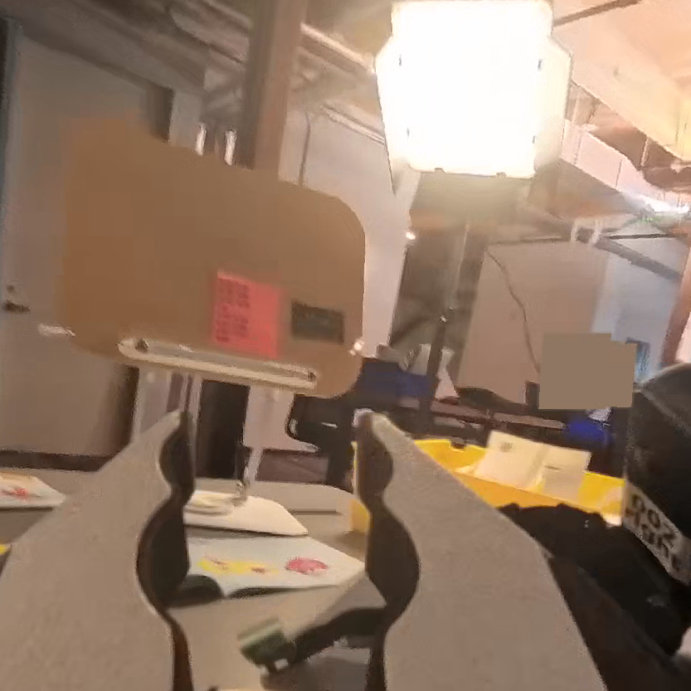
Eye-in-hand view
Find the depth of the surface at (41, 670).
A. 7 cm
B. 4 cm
A
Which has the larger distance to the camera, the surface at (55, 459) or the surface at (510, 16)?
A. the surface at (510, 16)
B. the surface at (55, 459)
B
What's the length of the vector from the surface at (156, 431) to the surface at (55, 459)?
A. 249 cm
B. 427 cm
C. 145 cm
B
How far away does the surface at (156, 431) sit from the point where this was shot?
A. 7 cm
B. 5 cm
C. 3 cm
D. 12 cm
D
